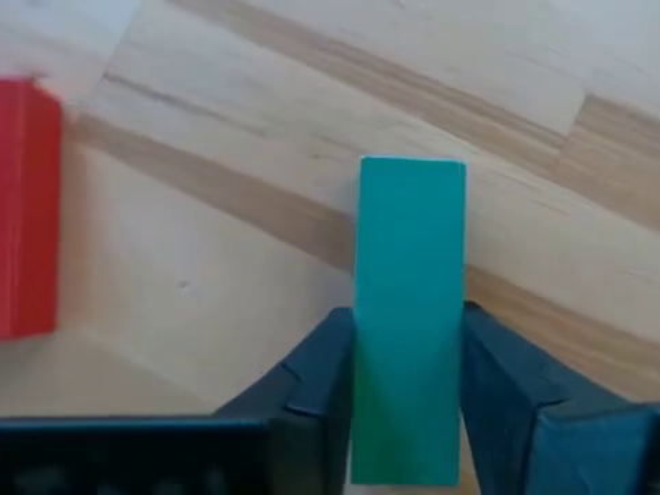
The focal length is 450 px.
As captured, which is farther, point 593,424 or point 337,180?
point 337,180

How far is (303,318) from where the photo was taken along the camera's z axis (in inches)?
4.46

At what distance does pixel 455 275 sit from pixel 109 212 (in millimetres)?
88

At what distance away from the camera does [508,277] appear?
4.35 inches

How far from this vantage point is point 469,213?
112 mm

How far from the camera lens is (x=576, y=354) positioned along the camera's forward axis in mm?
108

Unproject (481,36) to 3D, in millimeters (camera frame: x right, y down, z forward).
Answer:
(40, -56, 115)

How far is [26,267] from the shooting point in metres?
0.106

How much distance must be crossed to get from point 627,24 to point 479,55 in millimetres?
41

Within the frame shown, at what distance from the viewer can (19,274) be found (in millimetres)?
104

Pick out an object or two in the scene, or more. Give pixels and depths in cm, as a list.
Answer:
- green block [411,310]: 9.1 cm

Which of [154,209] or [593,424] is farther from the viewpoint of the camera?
[154,209]

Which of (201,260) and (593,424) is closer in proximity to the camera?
(593,424)

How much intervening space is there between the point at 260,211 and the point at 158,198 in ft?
0.087

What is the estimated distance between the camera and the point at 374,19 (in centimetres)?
11.7

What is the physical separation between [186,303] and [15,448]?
0.258 ft

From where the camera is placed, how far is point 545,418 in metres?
0.056

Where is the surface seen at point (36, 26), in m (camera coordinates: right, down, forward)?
(-0.077, -0.058, 0.123)
